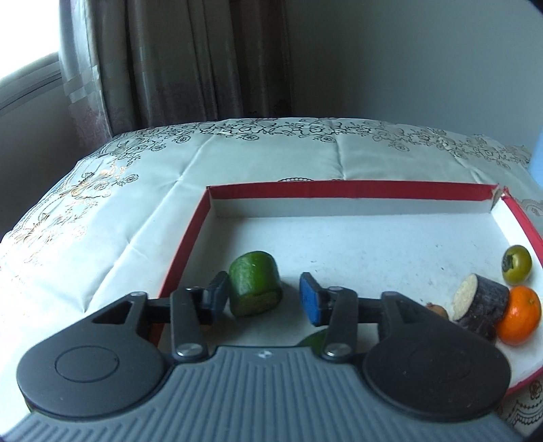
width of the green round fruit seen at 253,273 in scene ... 2.8 centimeters
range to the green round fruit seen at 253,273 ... 14.1 centimeters
